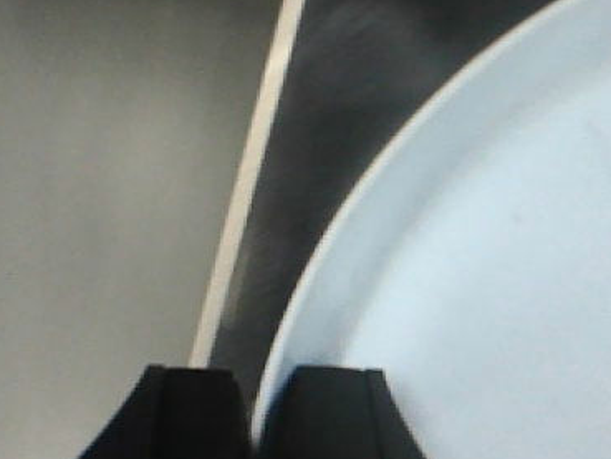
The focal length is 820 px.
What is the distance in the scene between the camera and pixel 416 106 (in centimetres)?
18.9

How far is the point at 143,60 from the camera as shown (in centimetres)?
96.0

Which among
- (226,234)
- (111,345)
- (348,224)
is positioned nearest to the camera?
(348,224)

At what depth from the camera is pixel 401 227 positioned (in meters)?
0.146

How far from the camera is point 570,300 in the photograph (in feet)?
0.496

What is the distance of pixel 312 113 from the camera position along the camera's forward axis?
0.189 m

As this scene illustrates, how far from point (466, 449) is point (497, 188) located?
4.7 centimetres

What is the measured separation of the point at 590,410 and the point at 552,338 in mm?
14

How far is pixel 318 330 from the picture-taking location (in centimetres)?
13.8

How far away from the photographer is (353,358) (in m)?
0.144

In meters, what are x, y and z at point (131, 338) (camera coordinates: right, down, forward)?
(-0.205, 0.129, 0.954)

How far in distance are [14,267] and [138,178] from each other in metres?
0.185

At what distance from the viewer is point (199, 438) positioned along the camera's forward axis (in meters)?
0.103

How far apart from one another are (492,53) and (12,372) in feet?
3.015

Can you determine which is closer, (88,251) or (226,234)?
(226,234)

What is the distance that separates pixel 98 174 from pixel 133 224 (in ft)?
0.238

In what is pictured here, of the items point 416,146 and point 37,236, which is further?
point 37,236

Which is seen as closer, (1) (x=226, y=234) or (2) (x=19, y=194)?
(1) (x=226, y=234)

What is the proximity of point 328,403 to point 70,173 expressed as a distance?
0.898 metres

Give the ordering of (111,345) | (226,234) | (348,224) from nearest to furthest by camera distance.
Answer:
(348,224)
(226,234)
(111,345)

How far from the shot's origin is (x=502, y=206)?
0.151 metres

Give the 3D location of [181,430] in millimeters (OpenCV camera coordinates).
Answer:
(-16, 26, 104)

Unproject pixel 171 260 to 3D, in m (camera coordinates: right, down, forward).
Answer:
(-0.157, 0.037, 0.955)
